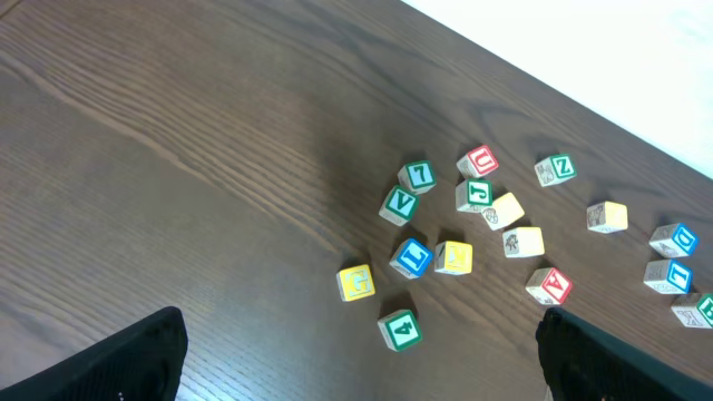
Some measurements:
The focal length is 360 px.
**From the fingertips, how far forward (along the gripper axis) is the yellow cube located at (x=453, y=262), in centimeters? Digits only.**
24.0

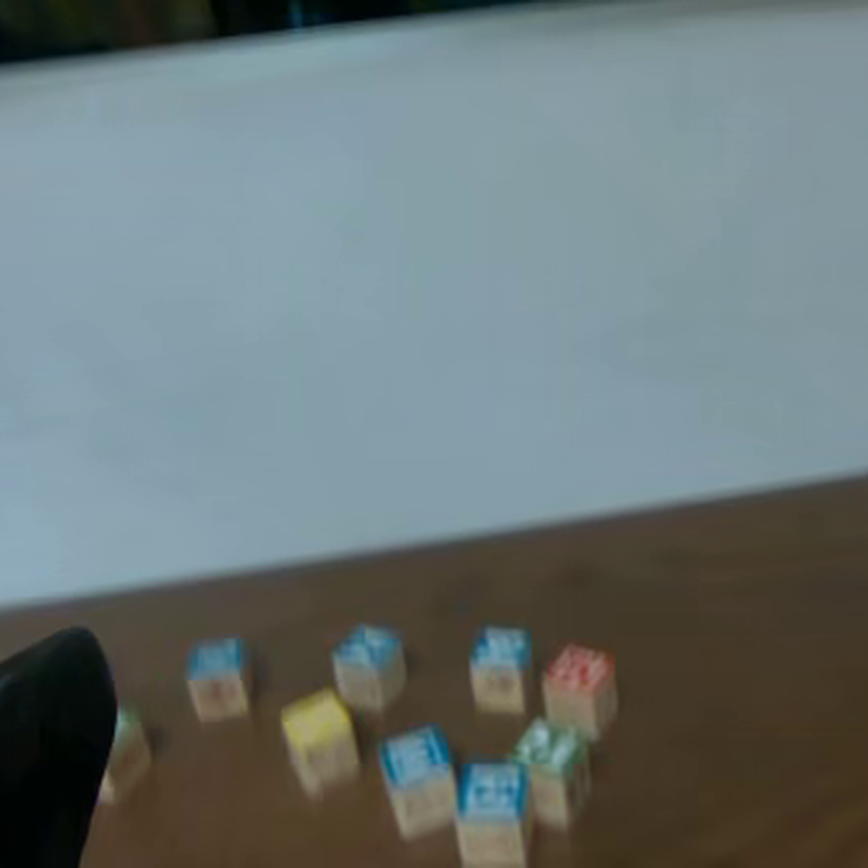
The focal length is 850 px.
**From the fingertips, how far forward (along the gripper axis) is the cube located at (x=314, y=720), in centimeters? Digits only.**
25.6

